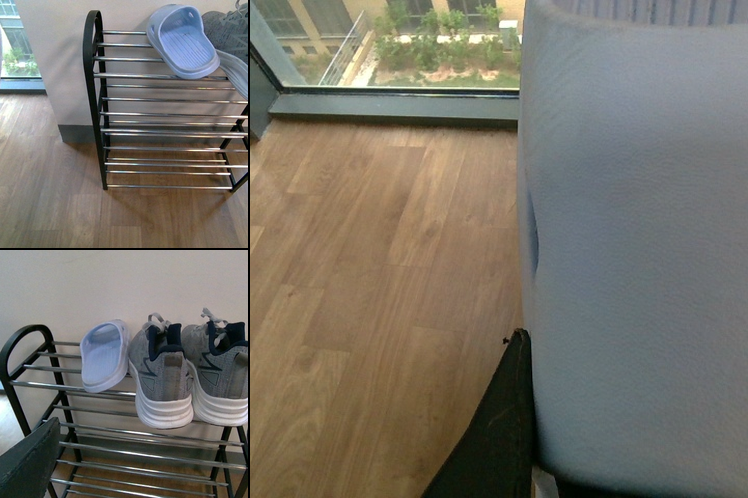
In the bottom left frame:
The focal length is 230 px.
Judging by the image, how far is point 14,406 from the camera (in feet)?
1.550

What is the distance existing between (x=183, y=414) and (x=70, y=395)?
47.2 cm

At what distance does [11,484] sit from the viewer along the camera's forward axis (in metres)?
0.067

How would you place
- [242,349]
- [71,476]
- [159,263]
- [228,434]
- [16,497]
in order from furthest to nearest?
[71,476] > [228,434] > [159,263] > [242,349] > [16,497]

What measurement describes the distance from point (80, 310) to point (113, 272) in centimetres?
12.0

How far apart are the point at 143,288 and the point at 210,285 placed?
137 millimetres

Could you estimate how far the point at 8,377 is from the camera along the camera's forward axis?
44.4 cm

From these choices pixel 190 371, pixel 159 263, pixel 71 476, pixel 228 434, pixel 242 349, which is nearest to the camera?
pixel 242 349

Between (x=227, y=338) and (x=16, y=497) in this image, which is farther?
(x=227, y=338)

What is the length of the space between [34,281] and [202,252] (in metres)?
0.372

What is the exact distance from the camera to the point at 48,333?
1.755ft

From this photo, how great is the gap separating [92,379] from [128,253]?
0.272 metres

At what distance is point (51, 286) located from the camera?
1.733ft

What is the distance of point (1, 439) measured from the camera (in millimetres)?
1035

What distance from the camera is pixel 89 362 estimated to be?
0.429 meters

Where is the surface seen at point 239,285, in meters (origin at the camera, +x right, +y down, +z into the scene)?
(0.234, -0.179, 0.442)

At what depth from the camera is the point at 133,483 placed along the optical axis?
79.6 cm

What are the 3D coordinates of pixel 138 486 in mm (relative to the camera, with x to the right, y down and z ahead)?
(52, 397, 791)

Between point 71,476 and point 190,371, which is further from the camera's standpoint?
point 71,476

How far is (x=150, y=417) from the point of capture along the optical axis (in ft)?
1.057

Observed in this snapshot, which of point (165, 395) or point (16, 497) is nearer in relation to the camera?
point (16, 497)

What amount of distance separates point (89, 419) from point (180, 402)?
0.508m

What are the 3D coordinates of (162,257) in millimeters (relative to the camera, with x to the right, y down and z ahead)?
(77, -233, 444)
